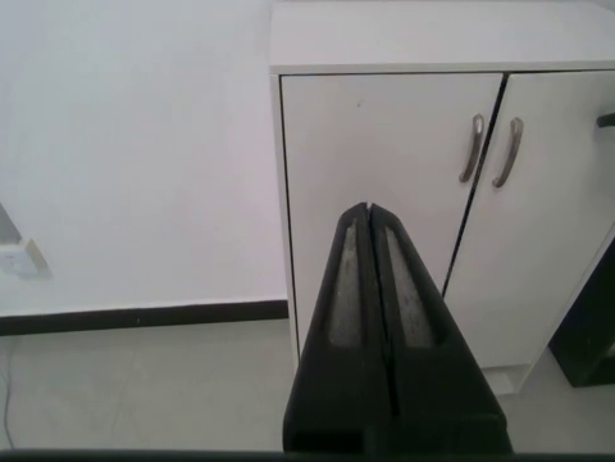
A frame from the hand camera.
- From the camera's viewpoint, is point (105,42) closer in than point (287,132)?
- nope
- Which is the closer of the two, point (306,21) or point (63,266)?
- point (306,21)
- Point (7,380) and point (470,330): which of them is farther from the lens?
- point (7,380)
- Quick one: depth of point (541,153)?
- 47.4 centimeters
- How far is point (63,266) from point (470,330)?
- 81.6 centimeters
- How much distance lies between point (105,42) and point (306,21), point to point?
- 31.0 centimeters
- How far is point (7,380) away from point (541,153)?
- 112.5 centimeters
